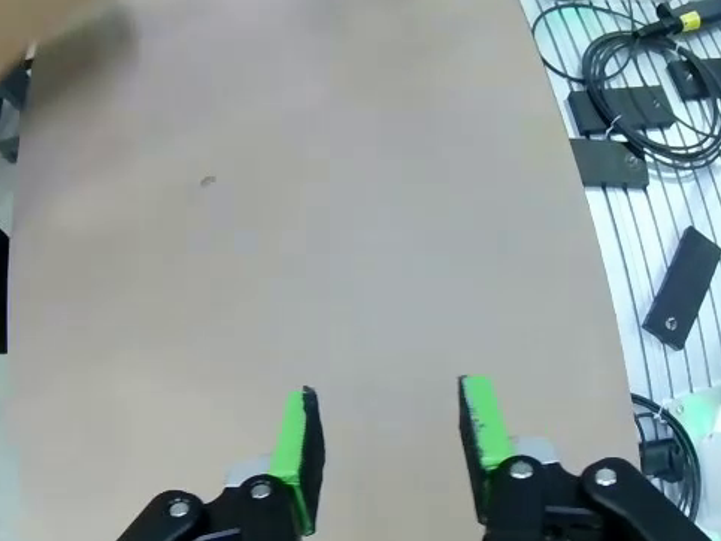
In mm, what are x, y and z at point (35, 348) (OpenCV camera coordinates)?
(-330, 81, 476)

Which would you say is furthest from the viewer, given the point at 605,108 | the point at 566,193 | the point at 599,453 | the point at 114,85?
the point at 605,108

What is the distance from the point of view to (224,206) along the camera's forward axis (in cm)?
49.8

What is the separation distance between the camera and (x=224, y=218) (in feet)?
1.625

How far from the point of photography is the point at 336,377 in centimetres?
45.5

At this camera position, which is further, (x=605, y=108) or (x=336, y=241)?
(x=605, y=108)

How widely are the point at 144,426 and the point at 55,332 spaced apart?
0.136m

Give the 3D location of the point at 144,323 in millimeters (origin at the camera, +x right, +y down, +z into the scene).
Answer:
(-202, 50, 475)

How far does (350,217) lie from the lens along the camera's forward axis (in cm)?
48.8

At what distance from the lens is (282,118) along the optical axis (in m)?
0.519

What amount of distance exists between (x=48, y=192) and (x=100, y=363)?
0.205m

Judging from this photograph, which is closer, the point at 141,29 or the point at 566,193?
the point at 566,193

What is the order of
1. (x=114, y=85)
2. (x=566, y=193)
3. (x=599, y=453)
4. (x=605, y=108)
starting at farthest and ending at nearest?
(x=605, y=108) → (x=114, y=85) → (x=566, y=193) → (x=599, y=453)

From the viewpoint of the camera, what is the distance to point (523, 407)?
43.9 cm

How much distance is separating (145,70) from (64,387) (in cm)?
35.3

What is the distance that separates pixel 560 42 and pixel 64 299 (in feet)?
2.345

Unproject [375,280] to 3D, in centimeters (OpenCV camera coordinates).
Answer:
(1.3, 0.9, 47.3)

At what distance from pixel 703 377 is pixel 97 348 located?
684mm

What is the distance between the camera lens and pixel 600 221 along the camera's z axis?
2.064ft

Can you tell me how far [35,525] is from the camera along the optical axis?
431 millimetres

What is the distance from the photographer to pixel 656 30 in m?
0.652

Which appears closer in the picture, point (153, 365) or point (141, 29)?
point (153, 365)

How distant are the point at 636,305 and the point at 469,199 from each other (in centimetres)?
28.6
